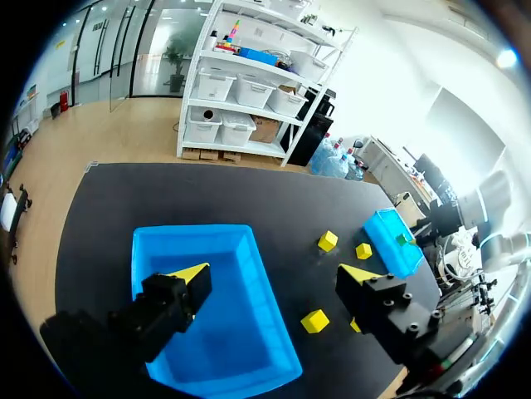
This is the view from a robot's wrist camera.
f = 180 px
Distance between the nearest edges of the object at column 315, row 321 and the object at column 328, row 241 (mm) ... 149
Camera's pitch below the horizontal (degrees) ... 42
